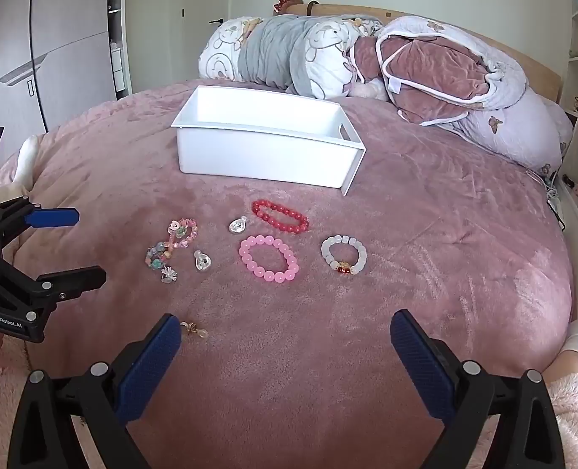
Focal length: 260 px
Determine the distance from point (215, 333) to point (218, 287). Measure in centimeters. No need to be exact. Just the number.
6

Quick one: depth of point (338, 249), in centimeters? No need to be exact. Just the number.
33

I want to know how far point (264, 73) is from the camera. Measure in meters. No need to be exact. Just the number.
1.05

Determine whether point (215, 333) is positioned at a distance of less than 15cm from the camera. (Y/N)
N

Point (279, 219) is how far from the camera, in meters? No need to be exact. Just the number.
0.37

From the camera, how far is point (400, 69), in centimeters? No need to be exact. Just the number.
74

